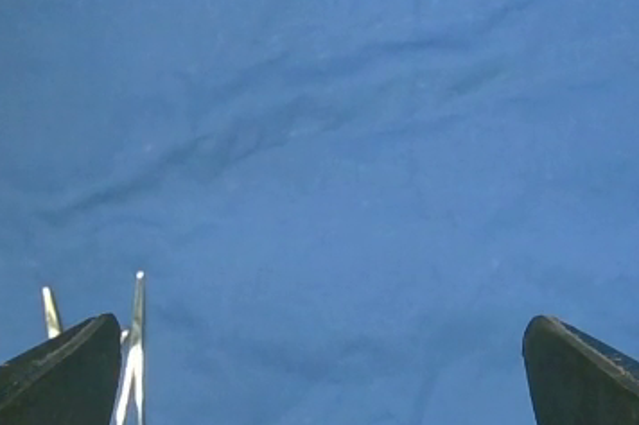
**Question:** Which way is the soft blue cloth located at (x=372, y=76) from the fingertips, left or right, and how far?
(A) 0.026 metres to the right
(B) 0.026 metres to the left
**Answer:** (A) 0.026 metres to the right

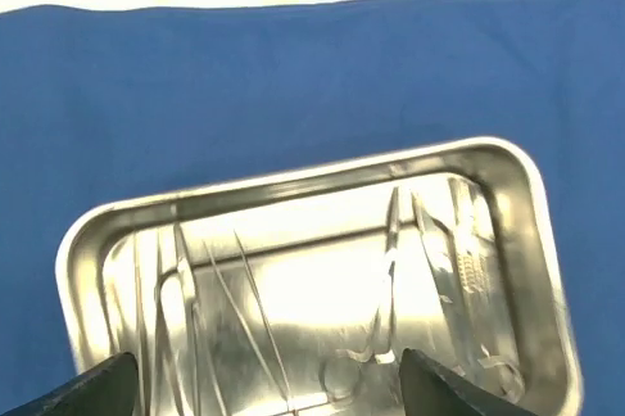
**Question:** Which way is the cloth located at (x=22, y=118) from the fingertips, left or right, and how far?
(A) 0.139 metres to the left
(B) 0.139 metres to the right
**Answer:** (A) 0.139 metres to the left

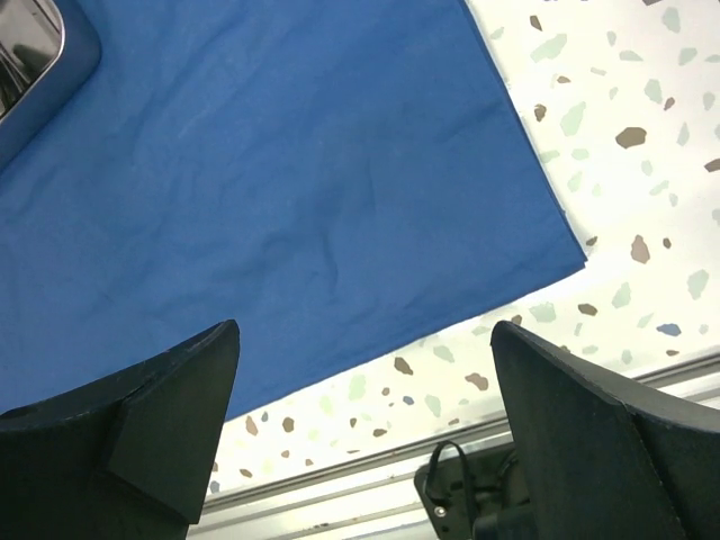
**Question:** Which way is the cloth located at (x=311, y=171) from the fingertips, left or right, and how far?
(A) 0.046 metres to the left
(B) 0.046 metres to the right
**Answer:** (A) 0.046 metres to the left

